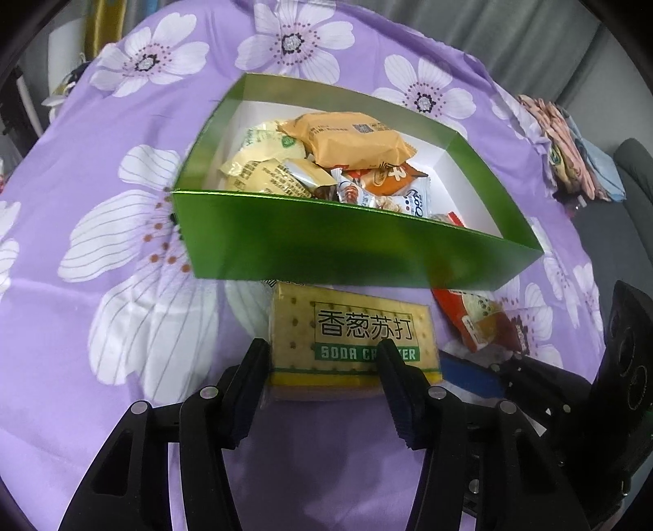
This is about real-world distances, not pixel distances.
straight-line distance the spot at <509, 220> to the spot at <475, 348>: 14.1 centimetres
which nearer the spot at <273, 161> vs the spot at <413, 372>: the spot at <413, 372>
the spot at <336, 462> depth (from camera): 10.6 centimetres
